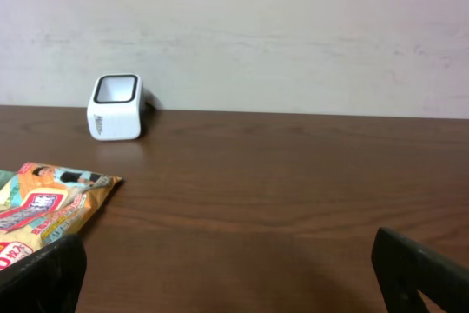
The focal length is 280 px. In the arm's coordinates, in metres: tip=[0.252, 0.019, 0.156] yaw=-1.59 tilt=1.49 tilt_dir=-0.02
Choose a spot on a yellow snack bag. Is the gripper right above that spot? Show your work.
Yellow snack bag: pixel (48, 200)
Spot straight below the gripper: below the image
Error right in the image ~ -0.208 m
Error up in the image ~ 0.190 m
Image right, in the arm's axes = (cos(yaw), sin(yaw)) = (cos(-1.59), sin(-1.59)) = (-0.019, -1.000)
Image up, in the arm's axes = (-sin(yaw), cos(yaw)) = (1.000, -0.019)
Move = error right * image right + error up * image up = -0.208 * (-0.019, -1.000) + 0.190 * (1.000, -0.019) = (0.194, 0.204) m
New position = tip + move = (0.252, 0.019) + (0.194, 0.204) = (0.446, 0.223) m
Length of the move = sqrt(0.194**2 + 0.204**2) = 0.282 m
Lined up (within 0.02 m)? 0.282 >= 0.02, so no
